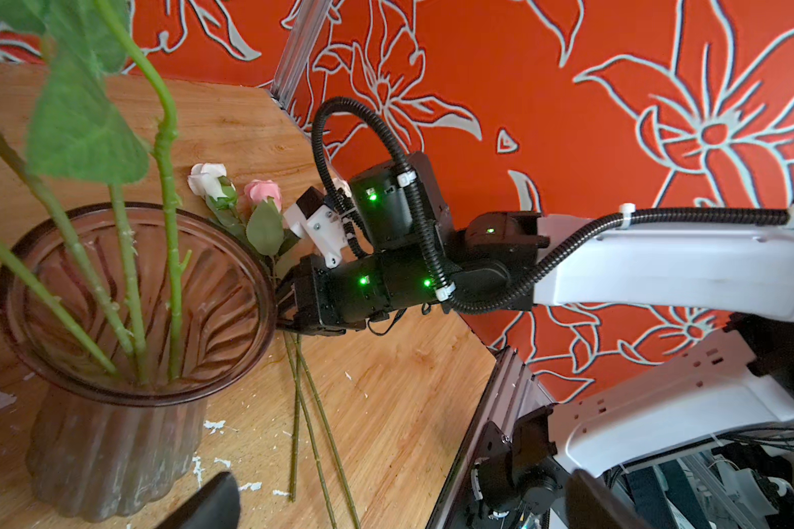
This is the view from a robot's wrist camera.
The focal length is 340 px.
* **the brown vase sideways distance from gripper:** left: 14.6 centimeters
* **the brown vase forward offset from the gripper tips along the approach axis:** 6.8 centimeters
